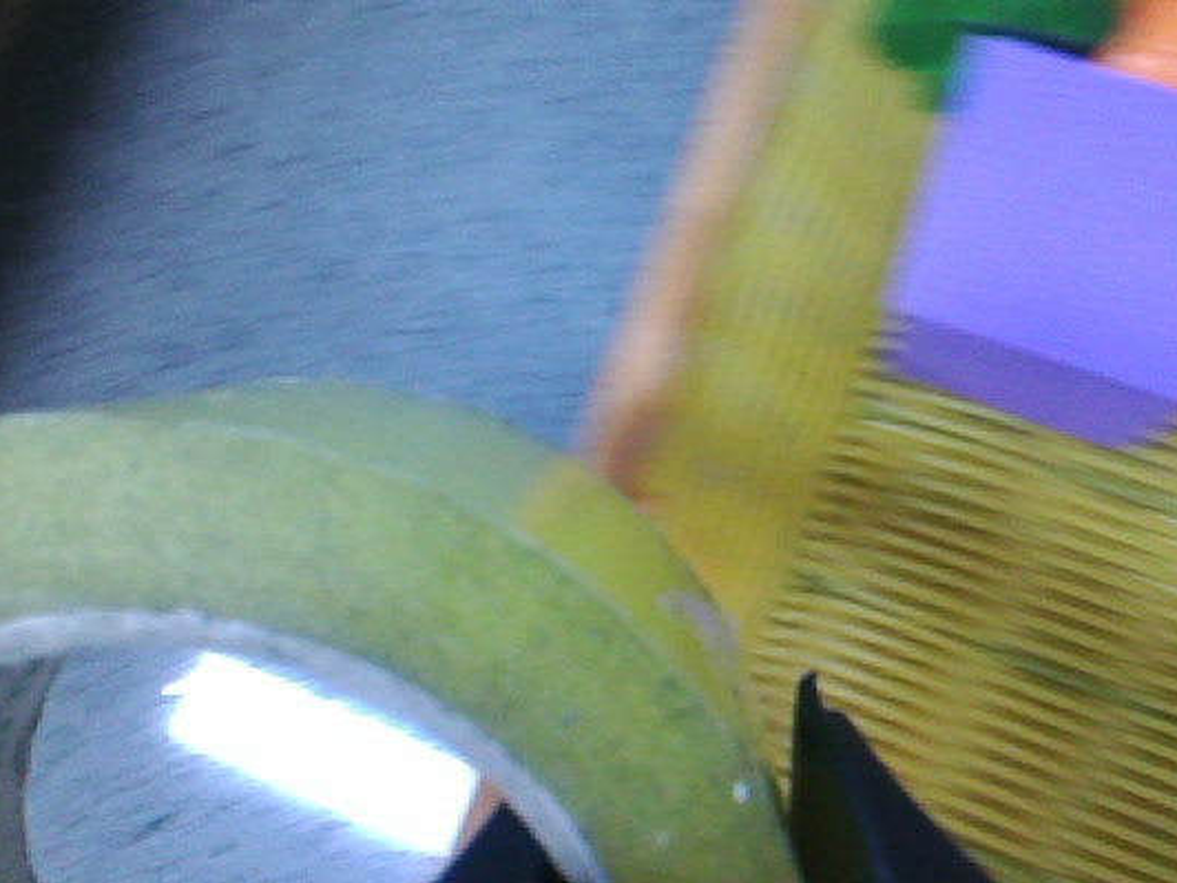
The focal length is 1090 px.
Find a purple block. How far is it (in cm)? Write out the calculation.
Pixel: (1087, 231)
Opposite edges: (1030, 419), (1135, 81)
Size in pixels = √((1135 - 1030)² + (419 - 81)²) = 354 px
Actual size ≈ 7.6 cm
Depth = focal length · actual size / size in pixels = 1090 · 7.6 / 354 = 23.4 cm
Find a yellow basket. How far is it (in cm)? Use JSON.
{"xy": [1056, 625], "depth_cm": 26.8}
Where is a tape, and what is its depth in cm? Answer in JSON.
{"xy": [392, 547], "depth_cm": 8.1}
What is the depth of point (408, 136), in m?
0.31
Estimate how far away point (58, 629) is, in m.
0.08
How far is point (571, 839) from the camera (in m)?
0.09
